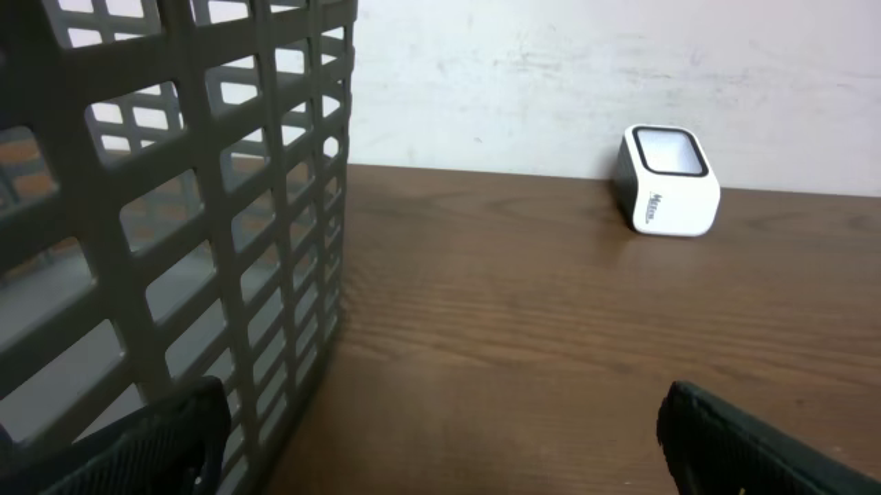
Operator: Say the move that gets the fingers lined up with the large grey plastic basket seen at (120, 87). Answer in millimeters. Use a full sentence.
Robot: To face the large grey plastic basket head-on, the hand should translate 68 millimetres to the left and 62 millimetres up.
Operator: Could you estimate how far the large grey plastic basket is from the camera, in millimeters? Use a full sentence.
Robot: The large grey plastic basket appears at a camera distance of 94 millimetres.
